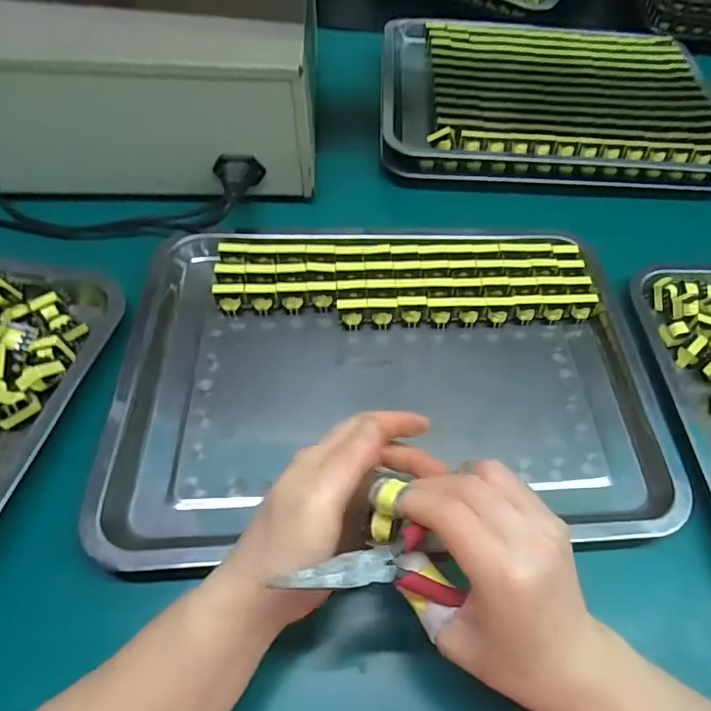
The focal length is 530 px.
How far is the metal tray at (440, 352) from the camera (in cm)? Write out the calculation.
Edge pixels: (79, 509), (686, 470)
Real span ~ 48.1 cm
Span in pixels = sqrt((686 - 79)**2 + (509 - 470)**2) = 608 px
Depth = focal length * real span / span in pixels = 530 * 48.1 / 608 = 41.9 cm
